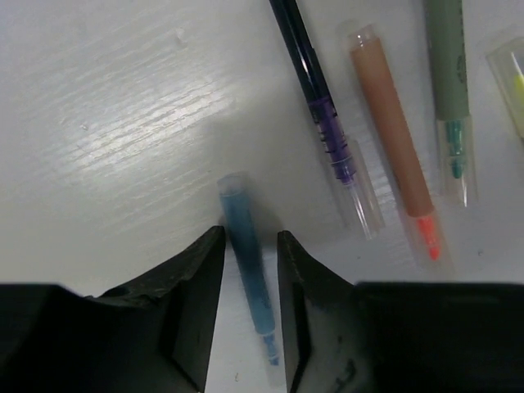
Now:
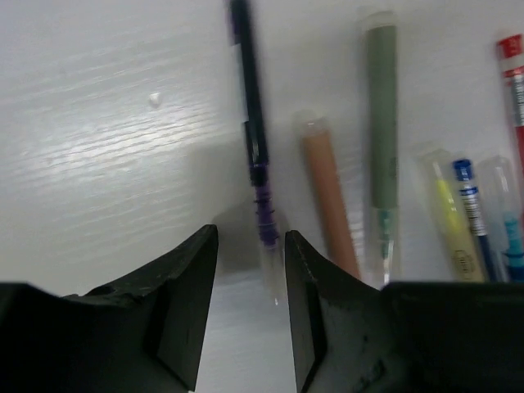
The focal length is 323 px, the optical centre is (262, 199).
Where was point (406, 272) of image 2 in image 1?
[483, 191]
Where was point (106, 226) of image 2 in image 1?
[154, 187]
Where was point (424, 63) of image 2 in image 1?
out of view
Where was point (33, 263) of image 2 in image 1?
[90, 236]
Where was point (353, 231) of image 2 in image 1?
[419, 152]
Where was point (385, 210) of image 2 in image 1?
[454, 122]
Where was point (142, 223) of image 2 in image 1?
[190, 179]
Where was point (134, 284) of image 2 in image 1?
on the gripper
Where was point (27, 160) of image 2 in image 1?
[64, 130]
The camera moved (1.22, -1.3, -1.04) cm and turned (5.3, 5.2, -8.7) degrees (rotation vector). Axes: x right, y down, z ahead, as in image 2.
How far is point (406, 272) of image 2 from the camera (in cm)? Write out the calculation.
Same point in image 1: (483, 191)
Lens distortion: small
Without the rotation = (483, 191) rotated by (-5.3, -5.2, 8.7) degrees = (440, 250)
Disparity in x = 440 - 406 = 34 px
Pixels from centre = 440 - 262 = 178 px
Depth = (focal length × move right - pixels from centre × move ahead) / disparity = (323 × 1.22 - 178 × (-1.04)) / 34 = (394.06 - (-185.12)) / 34 = 579.18 / 34 = 17.0 cm
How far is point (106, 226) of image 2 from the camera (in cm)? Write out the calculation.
Same point in image 1: (154, 187)
Lens distortion: small
Without the rotation = (154, 187) rotated by (-5.3, -5.2, 8.7) degrees = (121, 198)
Disparity in y = 198 - 226 = -28 px
Pixels from centre = 198 - 199 = -1 px
Depth = (focal length × move down - pixels from centre × move ahead) / disparity = (323 × (-1.3) - (-1) × (-1.04)) / (-28) = (-419.9 - 1.04) / (-28) = -420.94 / (-28) = 15.0 cm
